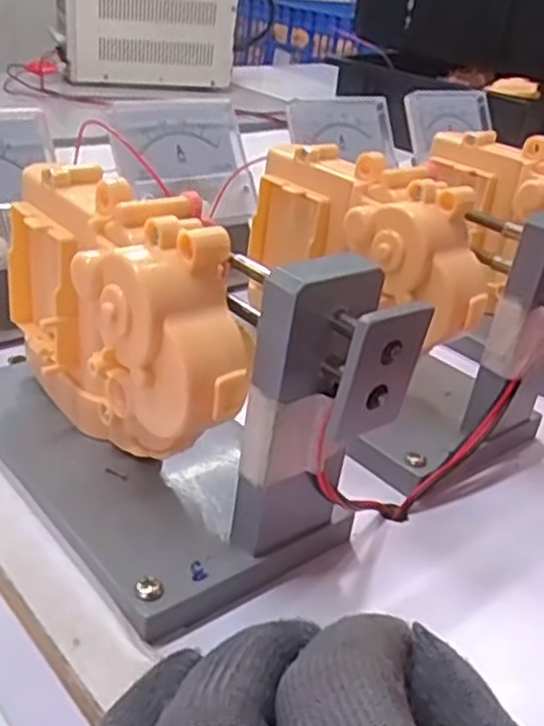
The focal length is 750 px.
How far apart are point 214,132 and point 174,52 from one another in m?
0.913

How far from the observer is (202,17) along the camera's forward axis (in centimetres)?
116.3

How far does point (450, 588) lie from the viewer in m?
0.202

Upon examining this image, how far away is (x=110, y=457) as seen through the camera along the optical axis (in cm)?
21.4

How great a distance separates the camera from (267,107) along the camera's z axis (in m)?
1.295

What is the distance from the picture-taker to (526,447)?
0.266m

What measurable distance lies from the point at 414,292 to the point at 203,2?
1065 millimetres

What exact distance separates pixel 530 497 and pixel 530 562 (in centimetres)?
3.0

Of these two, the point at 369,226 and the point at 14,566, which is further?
the point at 369,226

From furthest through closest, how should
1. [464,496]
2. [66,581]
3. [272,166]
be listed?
[272,166], [464,496], [66,581]

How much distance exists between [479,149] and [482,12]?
0.762 metres

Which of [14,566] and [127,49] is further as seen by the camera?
[127,49]

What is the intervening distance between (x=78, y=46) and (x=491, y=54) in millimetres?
589

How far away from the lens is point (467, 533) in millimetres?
223

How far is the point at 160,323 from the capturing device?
169mm

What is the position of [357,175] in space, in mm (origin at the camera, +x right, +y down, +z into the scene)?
(28, -63, 255)

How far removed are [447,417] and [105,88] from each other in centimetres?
102.9

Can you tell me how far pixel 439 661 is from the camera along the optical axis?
5.97 inches

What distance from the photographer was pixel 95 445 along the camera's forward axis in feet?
0.717

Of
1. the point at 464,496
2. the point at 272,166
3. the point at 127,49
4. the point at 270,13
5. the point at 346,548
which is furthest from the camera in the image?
the point at 270,13

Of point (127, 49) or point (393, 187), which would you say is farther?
point (127, 49)

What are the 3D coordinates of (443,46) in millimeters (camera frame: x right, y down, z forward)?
(233, -431, 1053)

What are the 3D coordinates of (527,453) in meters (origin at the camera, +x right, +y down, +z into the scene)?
(0.089, 0.032, 0.264)
